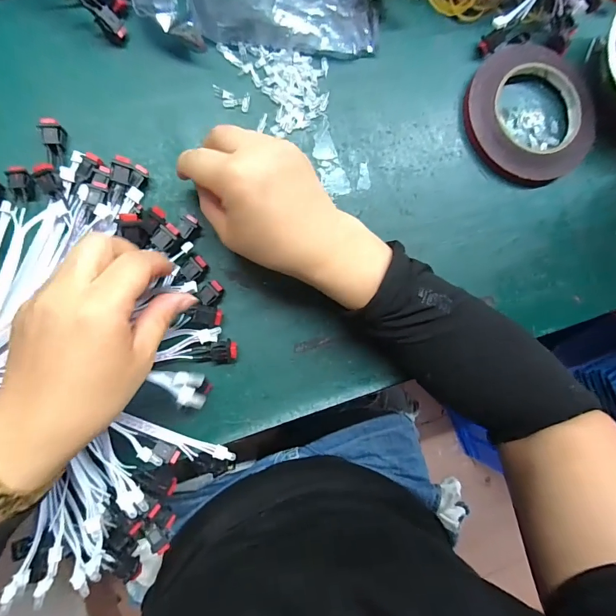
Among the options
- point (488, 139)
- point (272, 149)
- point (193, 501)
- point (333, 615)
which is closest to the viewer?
point (333, 615)

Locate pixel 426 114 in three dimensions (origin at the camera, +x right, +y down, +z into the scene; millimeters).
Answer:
(104, -169, 322)

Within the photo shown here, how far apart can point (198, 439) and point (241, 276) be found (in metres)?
0.129

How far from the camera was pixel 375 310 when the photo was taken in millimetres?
244

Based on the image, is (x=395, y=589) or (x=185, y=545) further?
(x=185, y=545)

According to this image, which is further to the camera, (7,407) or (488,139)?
(488,139)

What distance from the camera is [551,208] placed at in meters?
0.338

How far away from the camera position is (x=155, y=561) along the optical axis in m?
0.365

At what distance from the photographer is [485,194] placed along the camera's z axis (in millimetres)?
331

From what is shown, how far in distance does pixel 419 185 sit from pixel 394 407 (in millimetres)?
256

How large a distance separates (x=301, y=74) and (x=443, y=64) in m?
0.130

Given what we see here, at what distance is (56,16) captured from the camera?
27.7 cm

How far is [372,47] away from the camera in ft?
1.032

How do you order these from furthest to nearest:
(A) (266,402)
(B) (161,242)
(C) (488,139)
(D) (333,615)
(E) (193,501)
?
(E) (193,501), (C) (488,139), (A) (266,402), (B) (161,242), (D) (333,615)

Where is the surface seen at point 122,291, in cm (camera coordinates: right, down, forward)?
(-10.0, -0.9, 19.9)

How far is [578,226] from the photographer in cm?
34.0

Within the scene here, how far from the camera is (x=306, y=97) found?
1.004 feet

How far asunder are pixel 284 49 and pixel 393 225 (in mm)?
170

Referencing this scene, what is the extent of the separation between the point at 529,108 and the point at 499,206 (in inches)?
3.95

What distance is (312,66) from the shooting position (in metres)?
0.308

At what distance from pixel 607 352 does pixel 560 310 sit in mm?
470

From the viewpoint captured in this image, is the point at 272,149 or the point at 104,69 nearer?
the point at 272,149

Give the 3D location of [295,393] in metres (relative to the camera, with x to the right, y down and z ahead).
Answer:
(-0.010, 0.069, 0.295)
